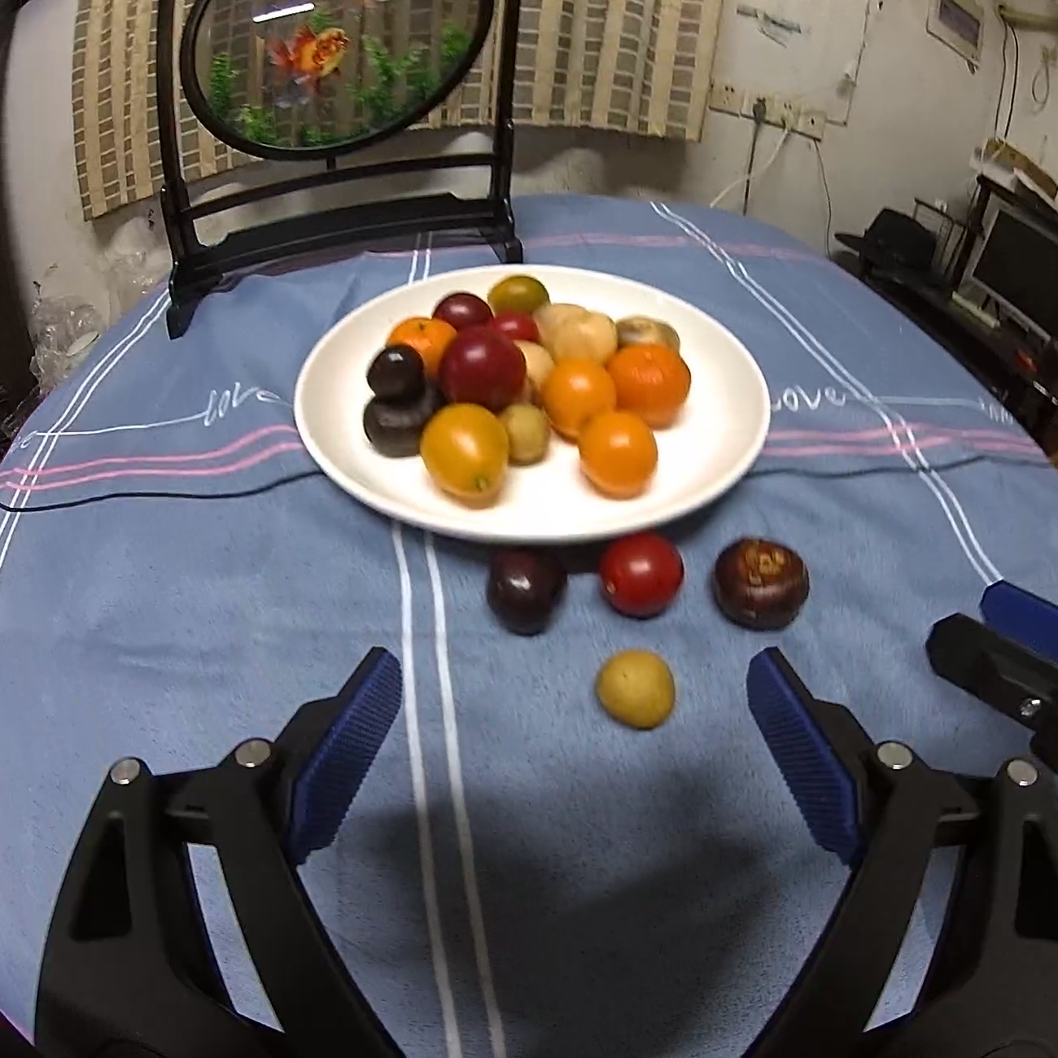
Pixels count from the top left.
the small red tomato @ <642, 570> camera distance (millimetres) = 182
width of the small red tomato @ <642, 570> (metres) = 0.03
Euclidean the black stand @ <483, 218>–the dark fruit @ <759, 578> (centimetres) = 45
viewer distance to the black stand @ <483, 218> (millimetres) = 444
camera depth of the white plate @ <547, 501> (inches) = 9
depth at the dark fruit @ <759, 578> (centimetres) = 19
